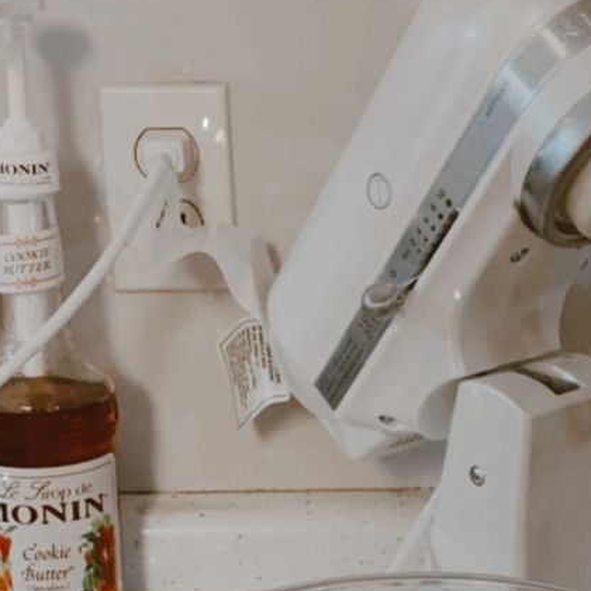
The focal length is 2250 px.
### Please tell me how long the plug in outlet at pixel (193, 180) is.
10.3 centimetres

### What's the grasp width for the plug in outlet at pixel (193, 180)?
6.3 centimetres

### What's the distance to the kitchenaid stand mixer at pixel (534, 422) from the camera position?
98.6 centimetres

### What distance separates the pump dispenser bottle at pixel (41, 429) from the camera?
109.2 centimetres

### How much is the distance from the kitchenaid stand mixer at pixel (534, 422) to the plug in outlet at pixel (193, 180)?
25.1 centimetres

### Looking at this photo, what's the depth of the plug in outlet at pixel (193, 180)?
112.7 centimetres

